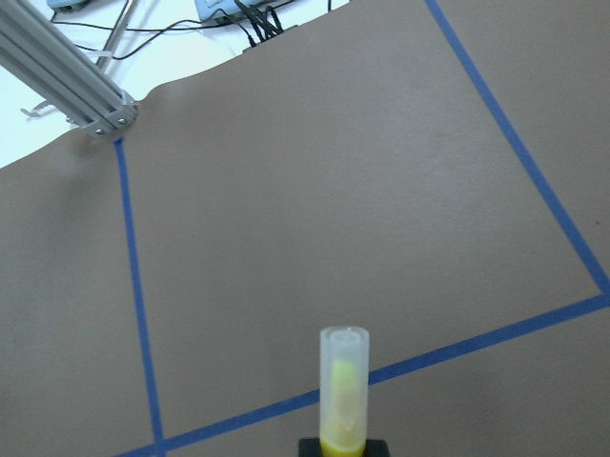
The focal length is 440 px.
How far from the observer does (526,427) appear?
31.9 centimetres

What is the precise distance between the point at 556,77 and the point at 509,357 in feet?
0.88

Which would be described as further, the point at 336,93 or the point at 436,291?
the point at 336,93

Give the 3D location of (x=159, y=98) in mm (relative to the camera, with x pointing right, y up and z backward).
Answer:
(-187, 165, -564)

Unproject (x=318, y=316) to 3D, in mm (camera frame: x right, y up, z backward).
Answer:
(12, -81, -396)

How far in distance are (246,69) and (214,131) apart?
90 mm

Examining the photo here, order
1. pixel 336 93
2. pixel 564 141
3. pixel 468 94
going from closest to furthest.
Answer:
pixel 564 141 < pixel 468 94 < pixel 336 93

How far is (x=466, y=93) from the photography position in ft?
1.44

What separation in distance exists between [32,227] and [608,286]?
611mm

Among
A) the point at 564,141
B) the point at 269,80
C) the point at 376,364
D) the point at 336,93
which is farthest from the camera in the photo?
the point at 269,80

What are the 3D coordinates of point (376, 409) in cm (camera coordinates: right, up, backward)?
(5.7, -14.7, -35.3)

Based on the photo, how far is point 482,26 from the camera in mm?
462

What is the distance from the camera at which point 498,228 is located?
0.38 metres

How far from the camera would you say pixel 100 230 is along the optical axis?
51.1 centimetres

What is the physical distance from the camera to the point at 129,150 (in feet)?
1.79

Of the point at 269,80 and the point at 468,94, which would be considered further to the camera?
the point at 269,80

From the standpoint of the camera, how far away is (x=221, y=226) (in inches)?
18.27

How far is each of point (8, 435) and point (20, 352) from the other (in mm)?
83

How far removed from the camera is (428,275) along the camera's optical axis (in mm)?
381

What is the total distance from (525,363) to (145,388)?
335 mm

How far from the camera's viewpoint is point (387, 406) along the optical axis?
351mm

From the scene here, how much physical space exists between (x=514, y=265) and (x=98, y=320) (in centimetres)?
41.0

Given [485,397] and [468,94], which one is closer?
[485,397]
